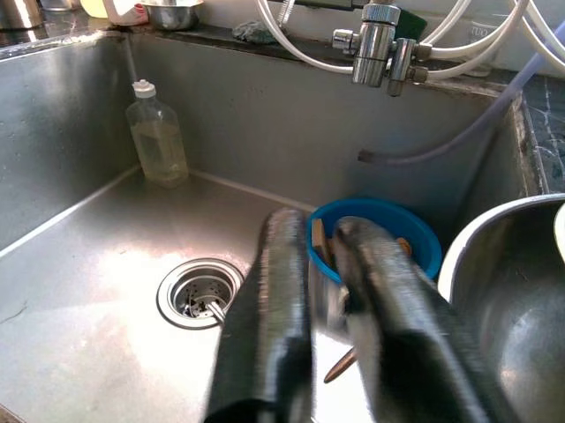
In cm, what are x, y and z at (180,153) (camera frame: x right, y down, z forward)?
(-15.9, -8.6, 55.7)

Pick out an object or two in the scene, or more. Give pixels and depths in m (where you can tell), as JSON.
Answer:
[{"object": "blue bowl", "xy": [414, 238], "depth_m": 0.442}, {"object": "spoon", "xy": [341, 366]}]

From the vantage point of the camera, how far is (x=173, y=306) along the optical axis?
1.351 ft

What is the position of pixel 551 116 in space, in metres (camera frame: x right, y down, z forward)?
(0.217, -0.074, 0.280)

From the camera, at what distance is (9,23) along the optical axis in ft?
1.50

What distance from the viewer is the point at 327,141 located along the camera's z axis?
466 mm

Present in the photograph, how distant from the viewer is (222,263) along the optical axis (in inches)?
18.12

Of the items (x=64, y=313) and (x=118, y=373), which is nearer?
(x=118, y=373)

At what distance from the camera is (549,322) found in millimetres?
138

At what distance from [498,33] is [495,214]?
0.16 metres

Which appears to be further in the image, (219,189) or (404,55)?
(219,189)

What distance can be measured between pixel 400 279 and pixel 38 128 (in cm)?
51.5

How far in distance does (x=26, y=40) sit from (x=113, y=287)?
1.060 ft

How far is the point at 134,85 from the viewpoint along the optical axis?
1.624ft

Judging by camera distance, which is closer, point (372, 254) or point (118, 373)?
point (372, 254)

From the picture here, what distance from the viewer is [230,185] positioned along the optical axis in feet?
1.94

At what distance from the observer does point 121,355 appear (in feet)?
1.19

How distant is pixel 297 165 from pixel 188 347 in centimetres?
28.1
